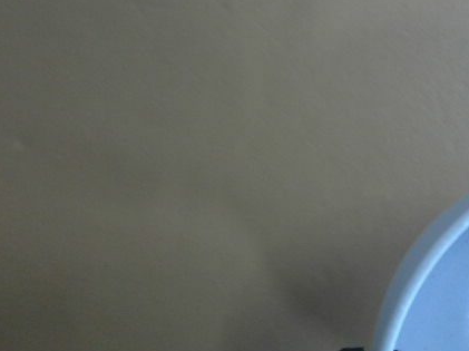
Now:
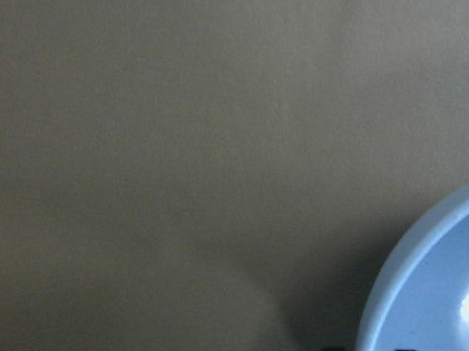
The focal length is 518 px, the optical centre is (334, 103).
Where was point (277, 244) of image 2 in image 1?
hidden
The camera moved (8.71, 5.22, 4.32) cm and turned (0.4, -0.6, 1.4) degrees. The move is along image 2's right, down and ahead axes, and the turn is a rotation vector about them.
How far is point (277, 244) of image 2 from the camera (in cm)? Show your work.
Match in image 1: hidden, so can't triangulate
Estimated depth ≈ 19.2 cm
